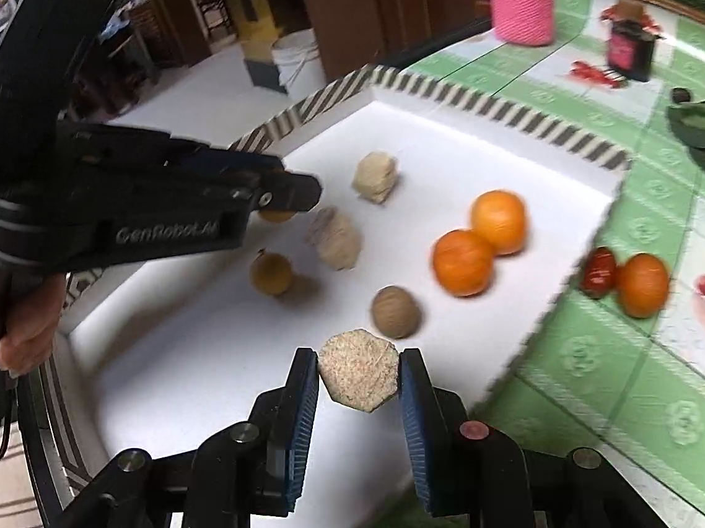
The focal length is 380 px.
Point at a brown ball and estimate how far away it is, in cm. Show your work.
Pixel: (394, 312)
Edge pixels: (376, 294), (414, 332)
Size in the image = sqrt((414 - 376)^2 + (332 - 294)^2) = 54 px
Real size ≈ 2.5 cm
Distance = focal length * real size / size in the image = 380 * 2.5 / 54 = 17.6 cm
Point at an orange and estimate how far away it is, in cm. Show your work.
Pixel: (460, 256)
Edge pixels: (463, 230), (463, 296)
Size in the image = 296 - 230 = 66 px
Real size ≈ 3.0 cm
Distance = focal length * real size / size in the image = 380 * 3.0 / 66 = 17.3 cm
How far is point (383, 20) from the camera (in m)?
1.241
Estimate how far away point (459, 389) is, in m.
0.153
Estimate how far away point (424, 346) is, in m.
0.169
